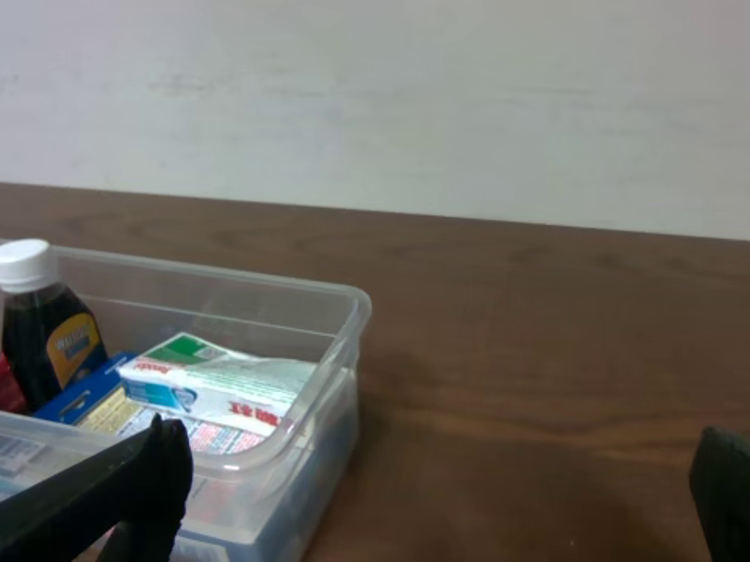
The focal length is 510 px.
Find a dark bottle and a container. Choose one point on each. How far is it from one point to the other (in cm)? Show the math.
Dark bottle: pixel (50, 336), depth ≈ 29.5 cm
Container: pixel (266, 314), depth ≈ 30.6 cm
Gap in the image plane ≈ 12.4 cm
Depth gap = 30.6 − 29.5 = 1.1 cm
Total distance = √(gap in the image plane² + depth gap²) = √(12.4² + 1.1²) = 12.4 cm
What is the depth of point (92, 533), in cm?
7.1
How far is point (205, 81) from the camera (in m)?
0.589
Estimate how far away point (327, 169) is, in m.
0.620
